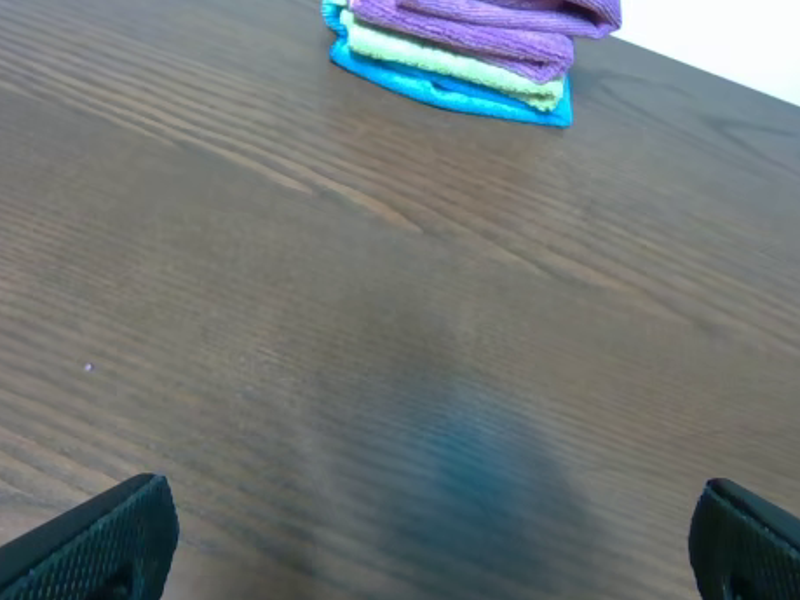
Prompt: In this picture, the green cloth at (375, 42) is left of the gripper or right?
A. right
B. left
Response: B. left

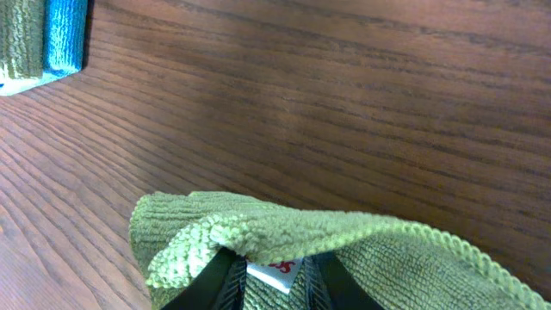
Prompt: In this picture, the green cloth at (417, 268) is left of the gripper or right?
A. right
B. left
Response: A. right

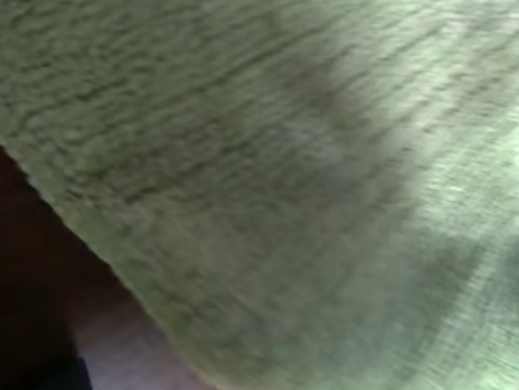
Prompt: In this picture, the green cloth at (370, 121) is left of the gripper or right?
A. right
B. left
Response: A. right

